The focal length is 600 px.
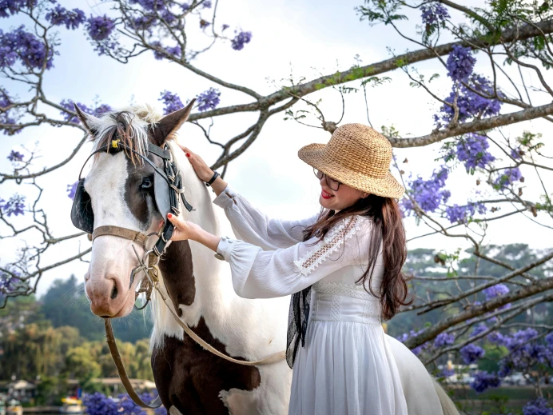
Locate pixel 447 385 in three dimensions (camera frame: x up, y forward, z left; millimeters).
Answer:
(-1594, 5357, -1532)

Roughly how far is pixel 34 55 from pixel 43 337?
37.2m

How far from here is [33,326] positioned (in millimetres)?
39757

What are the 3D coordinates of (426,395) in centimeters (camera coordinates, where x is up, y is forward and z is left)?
(-77, 246, -62)

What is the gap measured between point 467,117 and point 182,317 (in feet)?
8.68

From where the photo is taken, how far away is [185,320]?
2543mm

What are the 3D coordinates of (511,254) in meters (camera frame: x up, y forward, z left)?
(-1.74, 22.12, -8.64)

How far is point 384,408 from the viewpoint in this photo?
2.03 metres

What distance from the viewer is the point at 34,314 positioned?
49.0 meters

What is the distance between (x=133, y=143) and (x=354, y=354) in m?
1.09

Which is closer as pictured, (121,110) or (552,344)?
(121,110)

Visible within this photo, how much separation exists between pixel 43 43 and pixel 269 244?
12.2 feet

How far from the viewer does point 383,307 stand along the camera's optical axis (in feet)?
7.31

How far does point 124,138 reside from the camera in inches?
84.8

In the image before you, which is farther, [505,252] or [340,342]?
[505,252]

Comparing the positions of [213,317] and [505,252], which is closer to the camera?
[213,317]

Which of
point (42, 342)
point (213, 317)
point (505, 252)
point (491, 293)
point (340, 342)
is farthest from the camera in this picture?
point (42, 342)

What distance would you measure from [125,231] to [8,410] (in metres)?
39.2

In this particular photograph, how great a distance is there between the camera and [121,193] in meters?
2.05

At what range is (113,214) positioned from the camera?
2.01 metres

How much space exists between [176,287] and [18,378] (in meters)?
41.4

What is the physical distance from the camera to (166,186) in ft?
7.11

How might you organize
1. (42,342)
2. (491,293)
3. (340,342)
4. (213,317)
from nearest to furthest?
(340,342)
(213,317)
(491,293)
(42,342)
